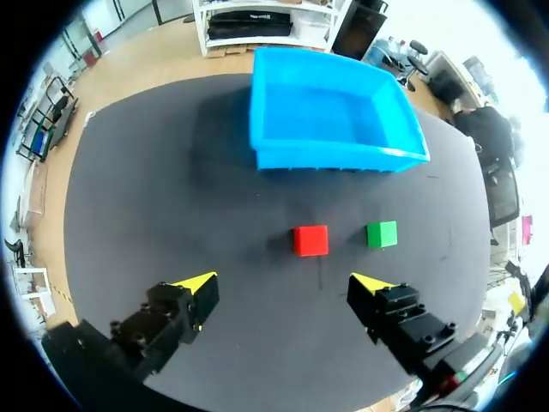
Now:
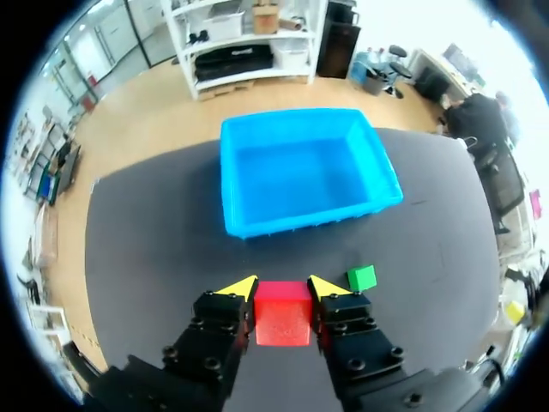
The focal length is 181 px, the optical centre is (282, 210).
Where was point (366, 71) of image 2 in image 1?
[383, 58]
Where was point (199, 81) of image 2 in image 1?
[211, 38]
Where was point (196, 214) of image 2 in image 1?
[205, 140]
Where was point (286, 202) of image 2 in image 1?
[310, 139]
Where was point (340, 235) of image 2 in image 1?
[362, 185]
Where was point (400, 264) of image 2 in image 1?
[414, 230]
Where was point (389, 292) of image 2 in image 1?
[402, 257]
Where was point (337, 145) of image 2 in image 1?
[364, 103]
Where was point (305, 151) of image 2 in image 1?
[333, 99]
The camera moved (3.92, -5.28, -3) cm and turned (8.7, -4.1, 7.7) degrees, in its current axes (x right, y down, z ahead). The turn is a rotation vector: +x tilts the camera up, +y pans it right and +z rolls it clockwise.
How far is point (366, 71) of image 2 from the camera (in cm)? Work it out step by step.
In image 1: (383, 58)
Lens distortion: too large to triangulate
Depth by eye ≈ 126.7 cm
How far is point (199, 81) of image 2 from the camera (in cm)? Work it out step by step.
In image 1: (211, 38)
Lens distortion: too large to triangulate
Depth by eye ≈ 118.3 cm
